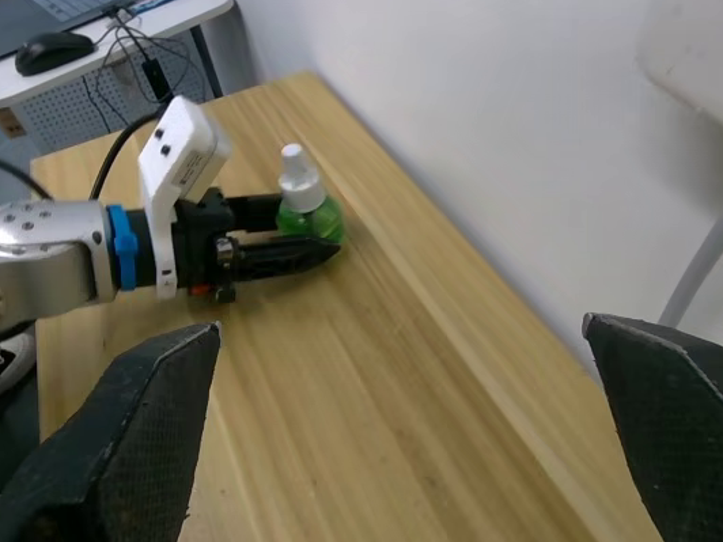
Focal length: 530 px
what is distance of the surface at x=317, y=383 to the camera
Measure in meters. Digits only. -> 0.305
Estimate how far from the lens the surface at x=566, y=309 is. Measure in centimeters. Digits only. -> 34.2
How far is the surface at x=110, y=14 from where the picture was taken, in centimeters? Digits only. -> 85.0
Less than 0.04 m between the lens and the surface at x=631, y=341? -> No
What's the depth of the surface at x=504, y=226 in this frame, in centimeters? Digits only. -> 37.3
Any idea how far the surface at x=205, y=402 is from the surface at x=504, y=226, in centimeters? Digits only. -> 31.0
